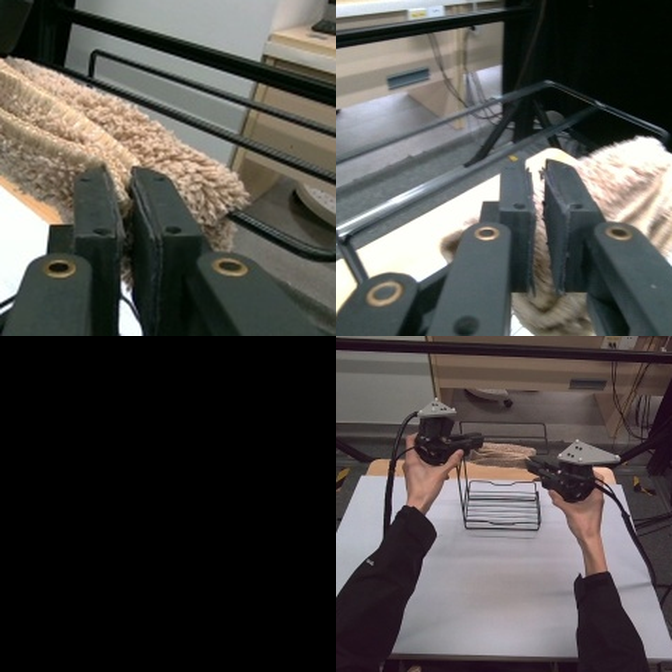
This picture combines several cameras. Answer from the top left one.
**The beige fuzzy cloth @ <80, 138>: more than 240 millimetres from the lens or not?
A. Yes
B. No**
B

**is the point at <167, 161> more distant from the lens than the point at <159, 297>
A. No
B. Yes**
B

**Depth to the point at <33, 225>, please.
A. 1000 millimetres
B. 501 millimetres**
B

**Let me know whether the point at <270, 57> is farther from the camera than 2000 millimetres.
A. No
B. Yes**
A

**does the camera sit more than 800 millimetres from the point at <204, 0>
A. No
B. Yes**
B

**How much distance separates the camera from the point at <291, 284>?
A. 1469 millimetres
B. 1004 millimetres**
A

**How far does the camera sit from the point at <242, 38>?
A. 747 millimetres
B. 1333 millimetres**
B

